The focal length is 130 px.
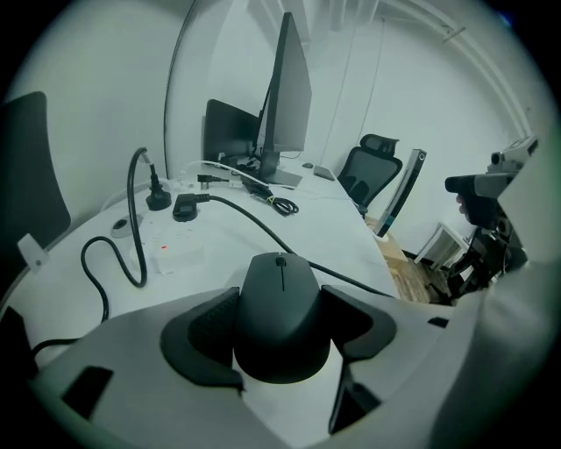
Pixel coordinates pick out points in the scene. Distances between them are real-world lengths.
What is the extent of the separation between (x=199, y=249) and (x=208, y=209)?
12.3cm

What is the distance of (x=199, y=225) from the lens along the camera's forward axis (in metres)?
0.161

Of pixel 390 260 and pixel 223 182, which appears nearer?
pixel 223 182

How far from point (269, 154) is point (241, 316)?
47.5 cm

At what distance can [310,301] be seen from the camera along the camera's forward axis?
8.8 centimetres

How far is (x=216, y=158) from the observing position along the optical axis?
0.465m

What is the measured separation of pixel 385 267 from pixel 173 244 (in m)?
0.350

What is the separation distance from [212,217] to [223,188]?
13.6 centimetres

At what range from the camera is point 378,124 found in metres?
0.977

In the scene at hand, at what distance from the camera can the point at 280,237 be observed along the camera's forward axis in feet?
0.740

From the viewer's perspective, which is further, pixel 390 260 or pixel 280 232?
pixel 390 260

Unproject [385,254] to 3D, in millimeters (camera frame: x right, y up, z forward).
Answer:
(834, -246, 901)

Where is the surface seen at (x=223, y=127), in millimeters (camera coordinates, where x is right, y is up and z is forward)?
(-227, 377, 420)

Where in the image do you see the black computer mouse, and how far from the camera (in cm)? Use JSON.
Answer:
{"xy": [282, 298], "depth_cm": 8.6}

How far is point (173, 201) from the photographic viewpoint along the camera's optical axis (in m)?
0.184

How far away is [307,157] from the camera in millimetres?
1312

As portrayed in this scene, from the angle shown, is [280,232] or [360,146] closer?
[280,232]

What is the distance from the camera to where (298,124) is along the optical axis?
38.9 centimetres
